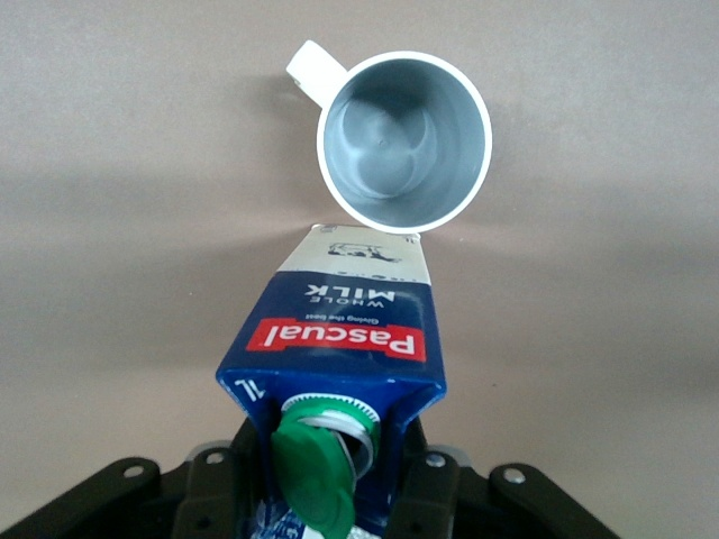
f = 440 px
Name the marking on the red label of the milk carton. The white word "Pascual"
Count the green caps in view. One green cap
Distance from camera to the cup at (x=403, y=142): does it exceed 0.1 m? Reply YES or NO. YES.
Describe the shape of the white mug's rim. The mug's rim is round.
